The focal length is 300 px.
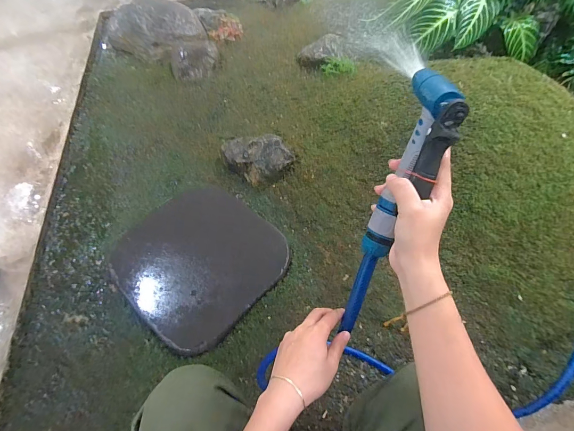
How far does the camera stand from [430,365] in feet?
0.88

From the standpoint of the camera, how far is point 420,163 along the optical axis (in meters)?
0.29

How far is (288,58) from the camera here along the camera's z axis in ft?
4.41

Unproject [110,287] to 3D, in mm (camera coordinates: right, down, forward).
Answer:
(-511, 207, 862)

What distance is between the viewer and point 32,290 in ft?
2.81

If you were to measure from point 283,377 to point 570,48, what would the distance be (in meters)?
1.37

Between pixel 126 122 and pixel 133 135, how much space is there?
0.09 m

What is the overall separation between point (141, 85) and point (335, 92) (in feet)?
2.91

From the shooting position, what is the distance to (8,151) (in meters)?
1.15

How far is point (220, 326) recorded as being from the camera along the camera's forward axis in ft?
2.54

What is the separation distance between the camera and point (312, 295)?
82.6cm

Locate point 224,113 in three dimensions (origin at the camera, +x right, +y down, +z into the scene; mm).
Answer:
(-253, -413, 1212)

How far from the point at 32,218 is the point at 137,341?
580 millimetres

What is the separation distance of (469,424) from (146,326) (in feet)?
2.57

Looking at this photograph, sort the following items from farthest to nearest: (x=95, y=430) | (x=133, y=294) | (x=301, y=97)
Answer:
(x=301, y=97) → (x=133, y=294) → (x=95, y=430)

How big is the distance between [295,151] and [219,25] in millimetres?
965

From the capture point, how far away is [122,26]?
1.50m

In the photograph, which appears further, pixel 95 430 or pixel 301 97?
pixel 301 97

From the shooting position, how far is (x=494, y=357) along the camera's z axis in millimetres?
727

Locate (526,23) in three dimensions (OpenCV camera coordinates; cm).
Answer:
(79.7, -63.9, 99.1)

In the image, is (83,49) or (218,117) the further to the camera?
(83,49)

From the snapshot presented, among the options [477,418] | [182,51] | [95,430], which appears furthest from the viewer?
[182,51]

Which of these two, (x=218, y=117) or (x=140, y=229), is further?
(x=218, y=117)
